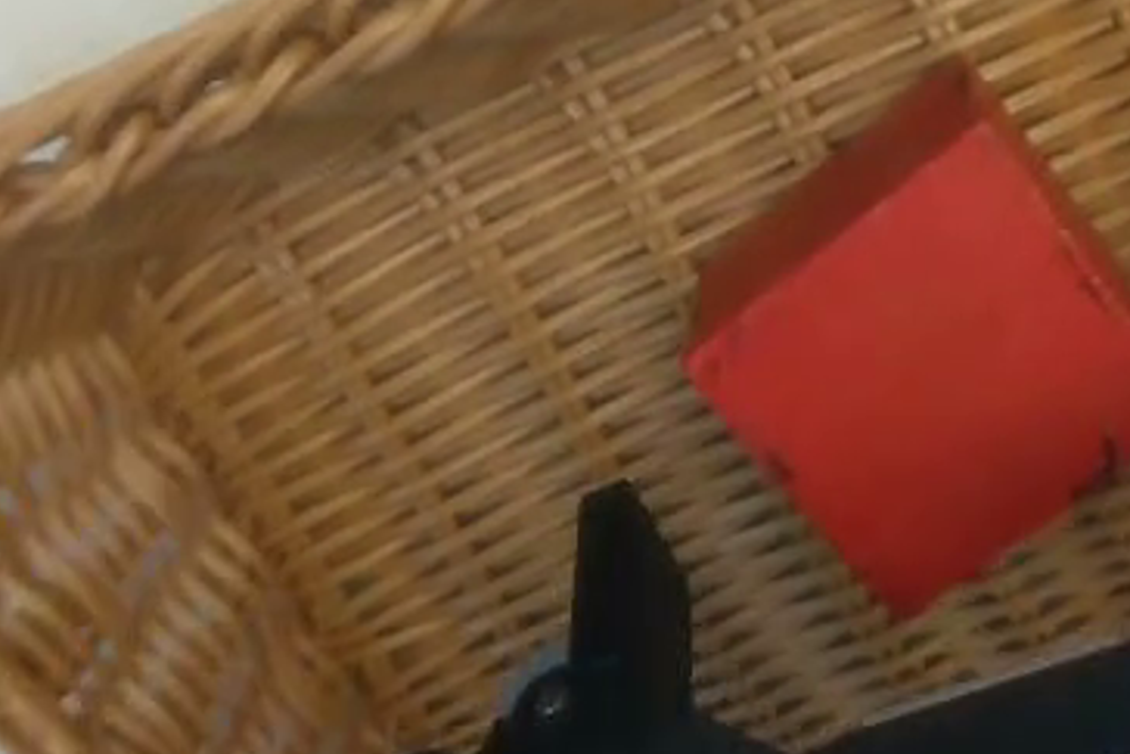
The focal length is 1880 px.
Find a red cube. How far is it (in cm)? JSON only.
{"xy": [929, 349], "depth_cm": 24.1}
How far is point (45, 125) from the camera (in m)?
0.226
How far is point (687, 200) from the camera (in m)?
0.289
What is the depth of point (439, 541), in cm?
31.8
